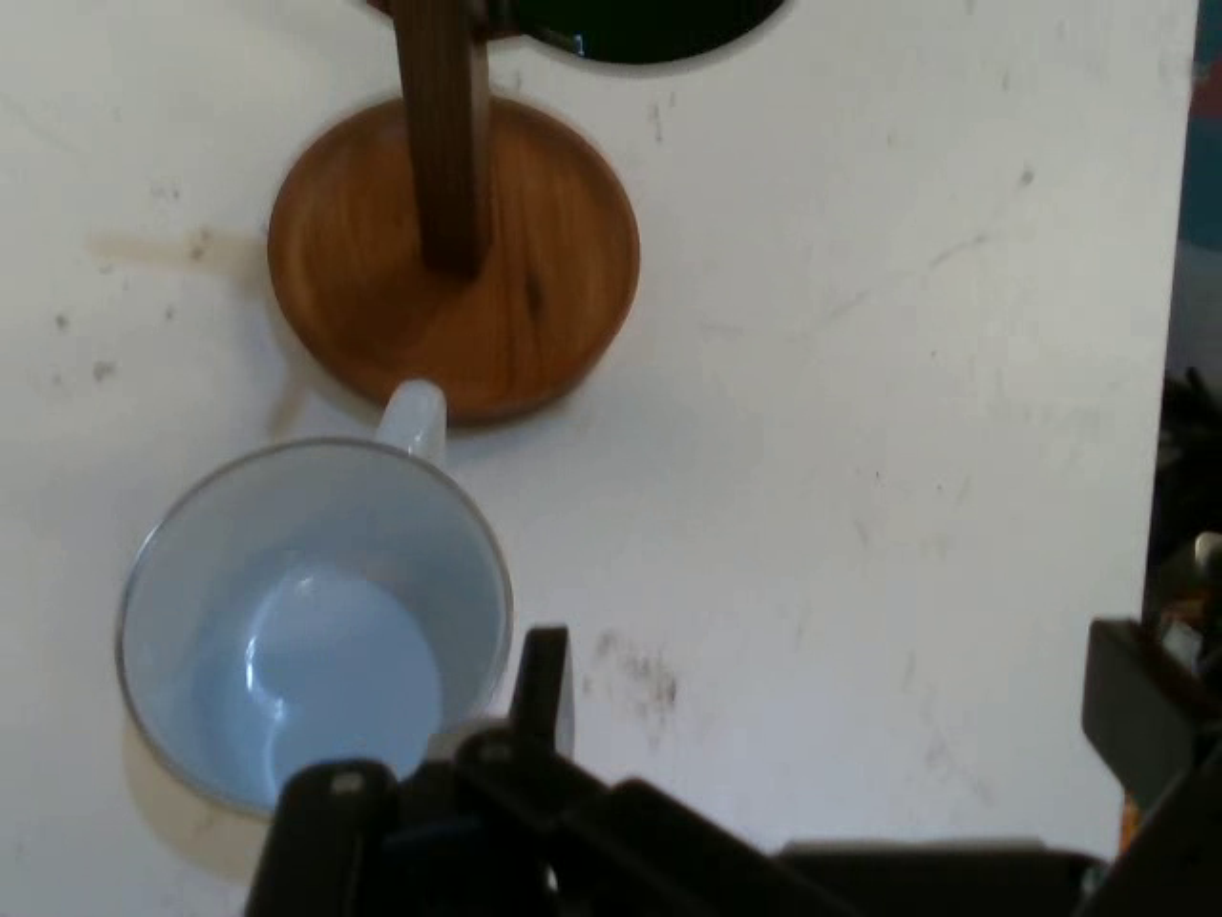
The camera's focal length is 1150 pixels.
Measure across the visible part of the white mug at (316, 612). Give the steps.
True size ≈ 10.7 cm
Opposite edges: (122, 687), (497, 544)
Size in pixels = √((497 − 122)² + (687 − 544)²) = 401 px
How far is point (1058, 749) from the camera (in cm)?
42.1
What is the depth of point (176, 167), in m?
0.495
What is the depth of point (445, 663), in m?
0.409
